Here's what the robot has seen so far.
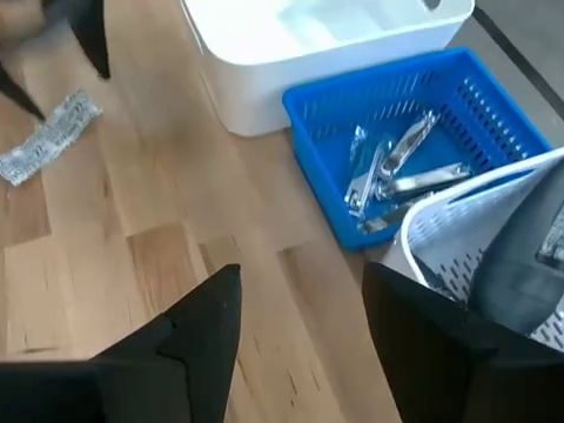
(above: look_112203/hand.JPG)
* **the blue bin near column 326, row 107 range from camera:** 26.9 cm
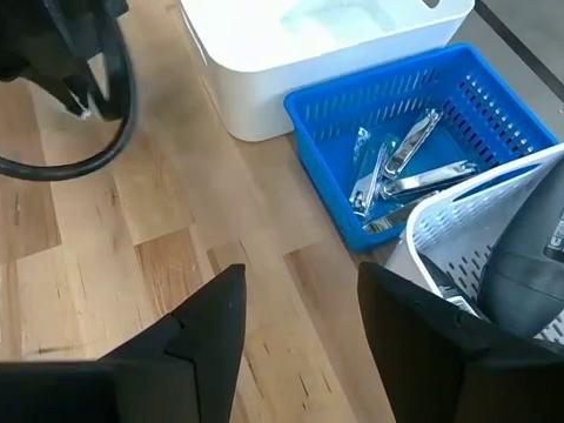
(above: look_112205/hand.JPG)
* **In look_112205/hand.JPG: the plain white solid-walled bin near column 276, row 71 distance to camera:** 23.2 cm
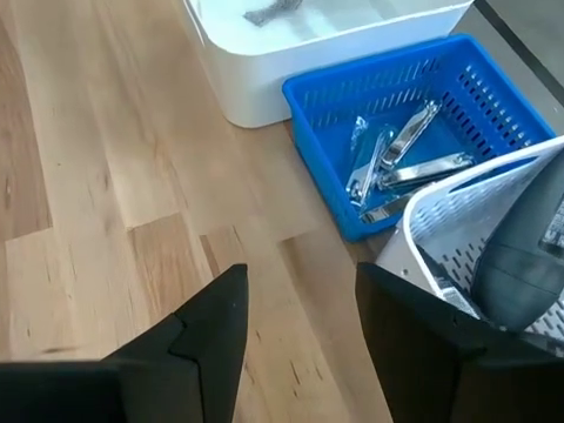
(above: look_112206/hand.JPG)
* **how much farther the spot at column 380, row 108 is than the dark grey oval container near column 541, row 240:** 9.6 cm
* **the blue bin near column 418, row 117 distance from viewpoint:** 29.9 cm
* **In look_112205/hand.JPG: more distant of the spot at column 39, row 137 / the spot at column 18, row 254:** the spot at column 39, row 137
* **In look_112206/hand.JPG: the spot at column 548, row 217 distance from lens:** 20.6 cm
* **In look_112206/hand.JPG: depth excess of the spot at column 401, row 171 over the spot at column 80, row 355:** 6.4 cm
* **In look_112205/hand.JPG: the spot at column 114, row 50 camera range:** 20.6 cm
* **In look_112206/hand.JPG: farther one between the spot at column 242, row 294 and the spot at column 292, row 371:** the spot at column 292, row 371
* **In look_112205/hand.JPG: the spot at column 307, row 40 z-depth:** 35.0 cm
